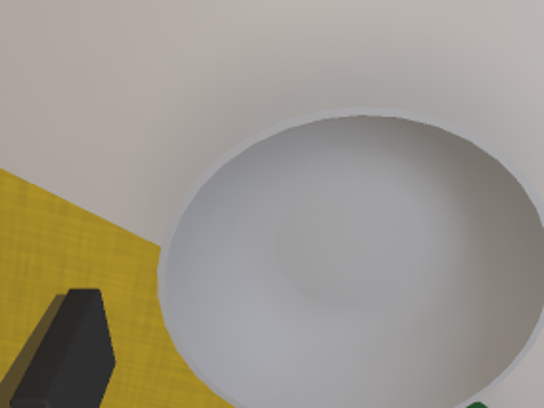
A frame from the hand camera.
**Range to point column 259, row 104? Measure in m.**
0.280 meters

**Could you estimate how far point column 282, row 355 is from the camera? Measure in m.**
0.316 meters

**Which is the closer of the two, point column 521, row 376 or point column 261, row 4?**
point column 261, row 4

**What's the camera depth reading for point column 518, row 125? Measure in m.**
0.280 meters

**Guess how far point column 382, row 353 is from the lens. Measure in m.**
0.318 meters

